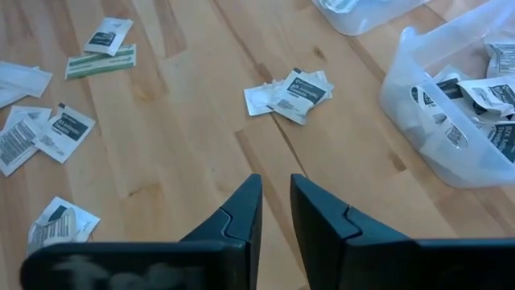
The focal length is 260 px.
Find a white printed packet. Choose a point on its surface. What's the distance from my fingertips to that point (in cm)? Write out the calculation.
Where the fingertips would meet: pixel (281, 187), depth ≈ 10.9 cm
White printed packet: pixel (67, 129), depth ≈ 29.2 cm
Ahead = object depth - fingertip depth = 29.2 - 10.9 = 18.3 cm
Right of the fingertips ≈ -22.2 cm
Down from the fingertips ≈ -3.4 cm
Distance = √(ahead² + right² + down²) = √(18.3² + (-22.2)² + (-3.4)²) = 29.0 cm
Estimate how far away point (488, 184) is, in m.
0.200
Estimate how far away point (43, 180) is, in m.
0.275
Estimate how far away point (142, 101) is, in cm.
29.9
